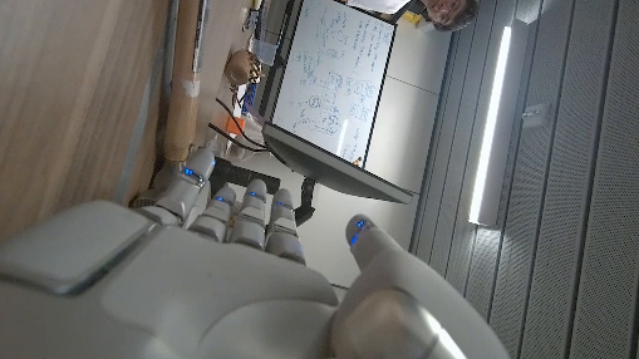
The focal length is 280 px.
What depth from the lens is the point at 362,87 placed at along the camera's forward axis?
2.164 meters

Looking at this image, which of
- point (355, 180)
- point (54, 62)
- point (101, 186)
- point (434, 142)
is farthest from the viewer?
point (434, 142)

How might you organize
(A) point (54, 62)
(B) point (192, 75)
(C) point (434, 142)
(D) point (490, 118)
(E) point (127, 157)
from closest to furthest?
(A) point (54, 62) → (E) point (127, 157) → (B) point (192, 75) → (D) point (490, 118) → (C) point (434, 142)

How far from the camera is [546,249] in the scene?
4.725 feet

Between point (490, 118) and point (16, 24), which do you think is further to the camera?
point (490, 118)

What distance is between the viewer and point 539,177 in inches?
61.45

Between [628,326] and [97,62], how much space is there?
1.663 meters

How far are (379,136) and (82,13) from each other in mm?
2478

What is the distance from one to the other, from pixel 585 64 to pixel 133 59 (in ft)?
6.525

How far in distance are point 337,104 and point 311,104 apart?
195mm

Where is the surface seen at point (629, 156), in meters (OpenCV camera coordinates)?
(1.248, -0.087, 1.217)

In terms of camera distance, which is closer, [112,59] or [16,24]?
[16,24]

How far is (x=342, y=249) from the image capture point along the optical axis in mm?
2397

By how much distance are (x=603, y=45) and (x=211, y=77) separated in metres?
1.861

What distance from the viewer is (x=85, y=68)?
15.2 centimetres

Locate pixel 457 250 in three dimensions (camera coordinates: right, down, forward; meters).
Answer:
(0.941, 0.451, 1.991)

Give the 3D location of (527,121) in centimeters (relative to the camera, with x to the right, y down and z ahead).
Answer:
(120.6, -31.5, 170.8)

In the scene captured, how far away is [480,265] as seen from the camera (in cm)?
178.6

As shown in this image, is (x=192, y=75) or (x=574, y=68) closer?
(x=192, y=75)

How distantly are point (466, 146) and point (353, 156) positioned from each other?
2.765 feet

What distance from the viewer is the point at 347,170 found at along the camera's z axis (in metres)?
0.622

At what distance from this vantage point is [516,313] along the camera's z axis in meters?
1.504

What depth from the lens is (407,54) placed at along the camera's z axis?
2.595 meters
